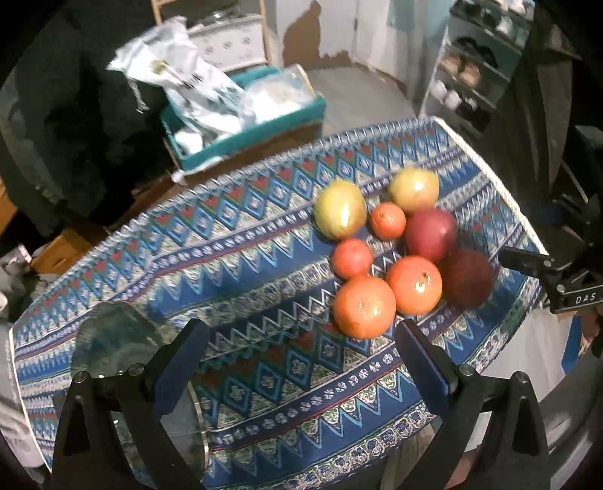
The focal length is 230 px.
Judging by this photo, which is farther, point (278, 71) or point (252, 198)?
point (278, 71)

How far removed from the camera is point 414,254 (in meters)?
0.251

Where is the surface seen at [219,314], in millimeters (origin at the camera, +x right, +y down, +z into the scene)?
(-86, 65, 231)

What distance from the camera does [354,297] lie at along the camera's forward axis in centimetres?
20.9

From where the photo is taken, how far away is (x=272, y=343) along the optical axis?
0.749 feet

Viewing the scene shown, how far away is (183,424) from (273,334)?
5.93 inches

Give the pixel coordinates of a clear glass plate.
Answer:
[112,339]

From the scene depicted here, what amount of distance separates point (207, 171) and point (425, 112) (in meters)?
1.197

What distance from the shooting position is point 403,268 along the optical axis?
228 millimetres

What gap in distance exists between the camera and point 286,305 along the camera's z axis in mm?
251

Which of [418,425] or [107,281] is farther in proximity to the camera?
[107,281]

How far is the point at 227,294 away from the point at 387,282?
176mm

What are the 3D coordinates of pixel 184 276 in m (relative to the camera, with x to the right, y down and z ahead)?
(-0.133, 0.025, 0.243)

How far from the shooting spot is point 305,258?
0.915ft

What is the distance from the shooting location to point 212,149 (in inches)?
15.27

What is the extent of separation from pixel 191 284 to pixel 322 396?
18.8 centimetres

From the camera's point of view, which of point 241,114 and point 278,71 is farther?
point 278,71

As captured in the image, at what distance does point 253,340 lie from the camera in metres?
0.227
